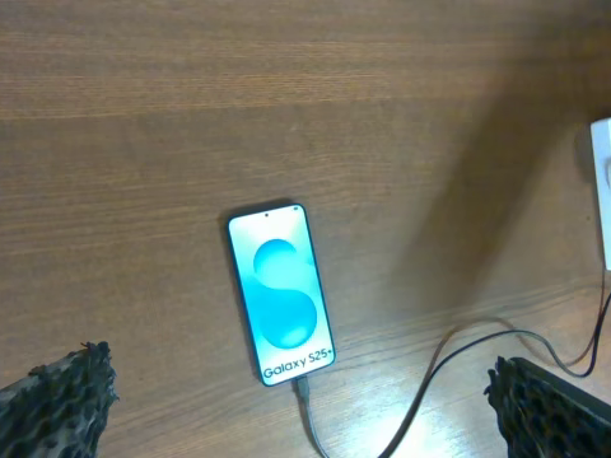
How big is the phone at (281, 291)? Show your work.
Real size: about 15.4 cm
Edge pixels: (264, 211), (299, 374)
Apparent size = sqrt((299 - 264)^2 + (374 - 211)^2) = 167 px
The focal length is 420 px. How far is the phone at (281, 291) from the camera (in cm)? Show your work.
Depth = focal length * real size / apparent size = 420 * 15.4 / 167 = 38.7 cm
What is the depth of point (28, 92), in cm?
32.0
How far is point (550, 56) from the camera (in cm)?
53.6
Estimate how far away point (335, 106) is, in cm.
41.8
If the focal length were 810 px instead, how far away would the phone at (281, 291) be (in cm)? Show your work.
Depth = focal length * real size / apparent size = 810 * 15.4 / 167 = 74.7 cm
